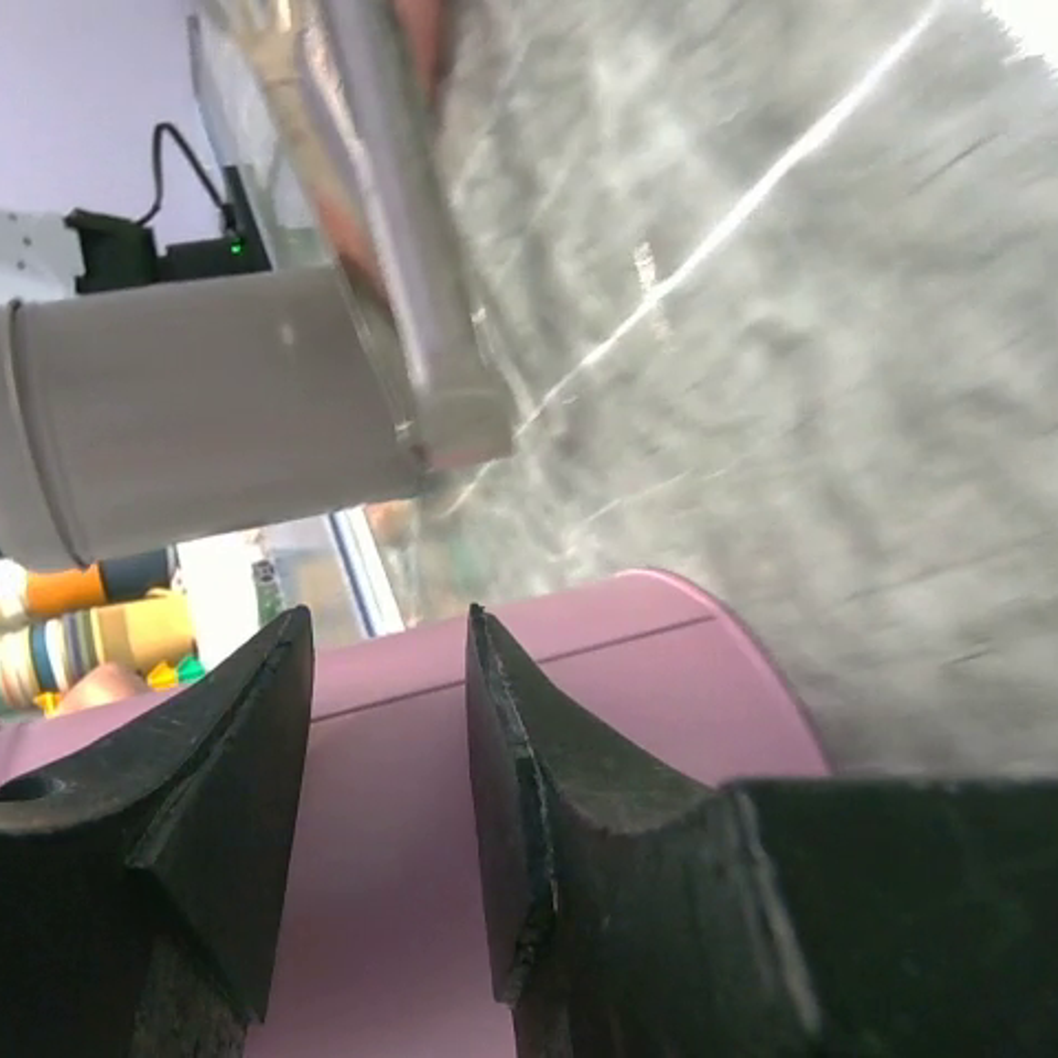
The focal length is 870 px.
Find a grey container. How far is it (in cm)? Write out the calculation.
Location: (137, 419)
Edges: (155, 288), (207, 533)
Apparent span = sqrt((207 - 155)**2 + (533 - 288)**2) = 250 px
True span ~ 9.6 cm
Depth = focal length * true span / apparent span = 870 * 9.6 / 250 = 33.4 cm
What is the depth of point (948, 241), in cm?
10.8
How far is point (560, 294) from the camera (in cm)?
21.0
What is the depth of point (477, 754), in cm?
12.4
